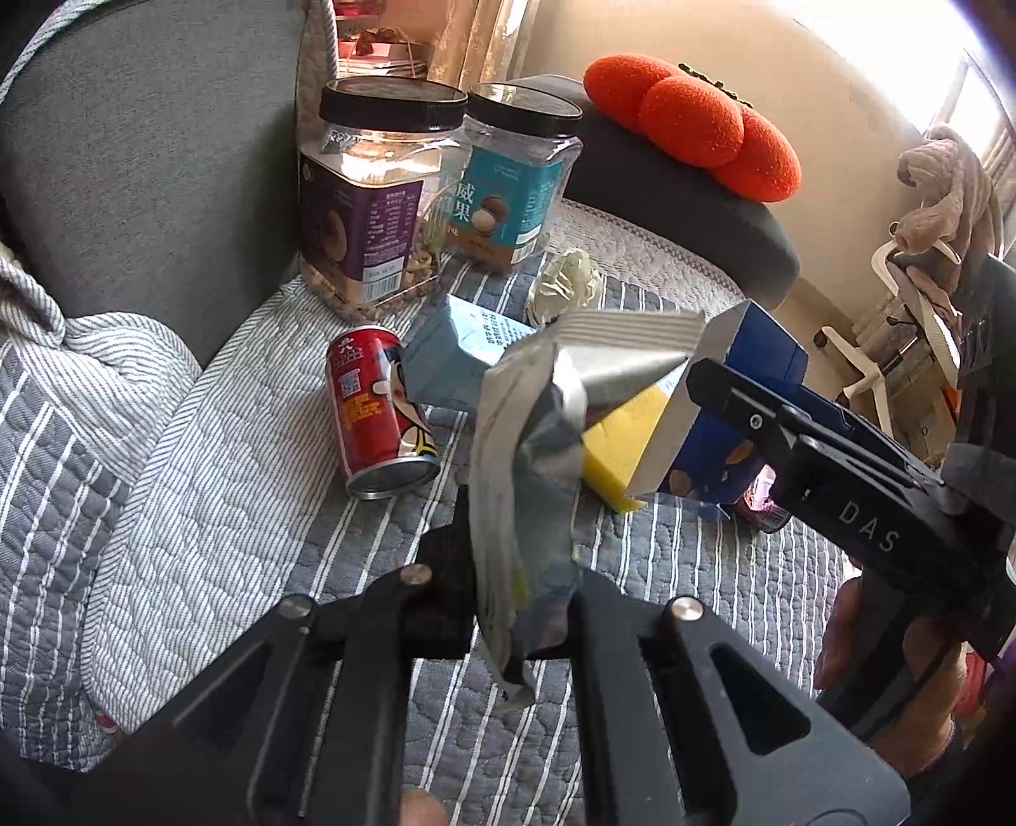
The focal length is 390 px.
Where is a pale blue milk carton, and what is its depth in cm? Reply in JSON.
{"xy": [454, 362], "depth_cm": 17.5}
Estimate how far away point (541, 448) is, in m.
0.061
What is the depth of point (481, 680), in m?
0.167
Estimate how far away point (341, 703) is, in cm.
4.3
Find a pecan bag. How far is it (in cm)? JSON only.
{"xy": [526, 482], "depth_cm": 6.2}
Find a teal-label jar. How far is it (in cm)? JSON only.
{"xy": [514, 178], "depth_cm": 25.1}
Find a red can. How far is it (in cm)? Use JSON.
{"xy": [380, 413], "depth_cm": 18.5}
